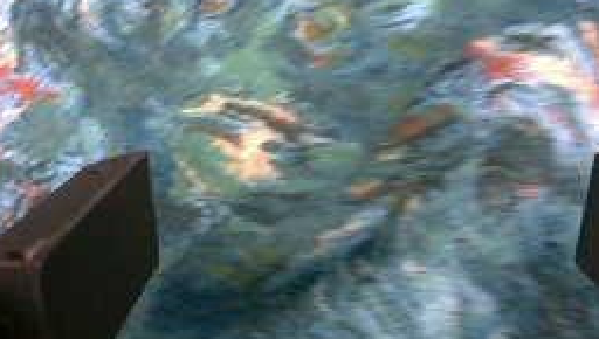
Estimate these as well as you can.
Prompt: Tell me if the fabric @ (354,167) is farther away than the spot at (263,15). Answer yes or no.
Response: no

